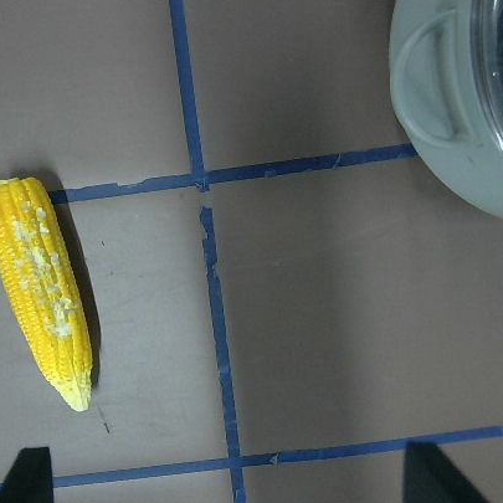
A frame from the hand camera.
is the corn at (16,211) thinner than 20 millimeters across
Nope
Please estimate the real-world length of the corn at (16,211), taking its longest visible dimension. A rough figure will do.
Best guess, 182 millimeters.
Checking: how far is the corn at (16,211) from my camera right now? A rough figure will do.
396 millimeters from the camera.
